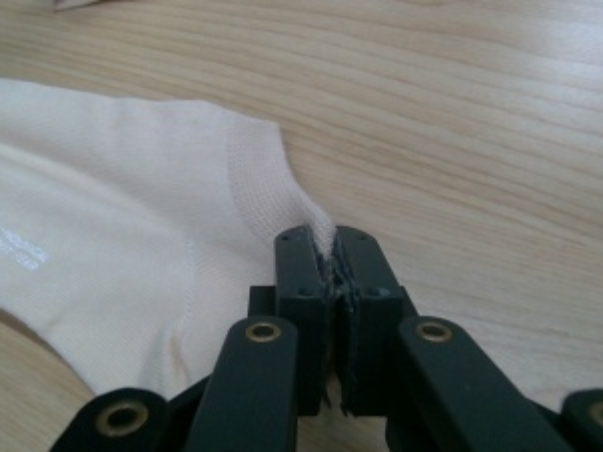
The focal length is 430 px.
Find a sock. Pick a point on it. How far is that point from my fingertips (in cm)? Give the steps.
Where the fingertips would meet: pixel (320, 273), depth ≈ 11.2 cm
Sock: pixel (100, 207), depth ≈ 12.4 cm
Ahead = object depth − fingertip depth = 12.4 − 11.2 = 1.2 cm
Right of the fingertips ≈ -6.2 cm
Down from the fingertips ≈ -1.8 cm
Total distance = √(ahead² + right² + down²) = √(1.2² + (-6.2)² + (-1.8)²) = 6.6 cm
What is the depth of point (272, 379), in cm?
6.0
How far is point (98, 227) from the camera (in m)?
0.12
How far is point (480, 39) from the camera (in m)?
0.15
